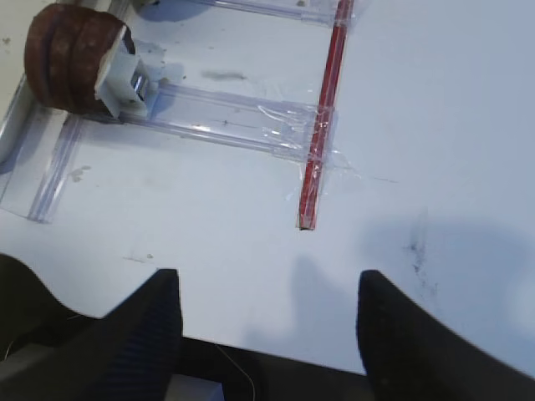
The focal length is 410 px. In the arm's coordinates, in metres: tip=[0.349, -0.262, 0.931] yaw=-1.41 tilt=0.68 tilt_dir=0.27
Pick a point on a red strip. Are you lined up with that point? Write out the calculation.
Red strip: pixel (322, 124)
Going straight down, the gripper lands at: (286, 307)
Error right in the image ≈ 0.026 m
Error up in the image ≈ 0.120 m
Image right, in the arm's axes = (cos(yaw), sin(yaw)) = (cos(-1.41), sin(-1.41)) = (0.160, -0.987)
Image up, in the arm's axes = (-sin(yaw), cos(yaw)) = (0.987, 0.160)
Move = error right · image right + error up · image up = 0.026 · (0.160, -0.987) + 0.120 · (0.987, 0.160) = (0.123, -0.006) m
Goal = tip + move = (0.349, -0.262) + (0.123, -0.006) = (0.472, -0.268) m
Length of the move = √(0.123² + (-0.006)²) = 0.123 m
Lined up (within 0.02 m)? 0.123 ≥ 0.02, so no
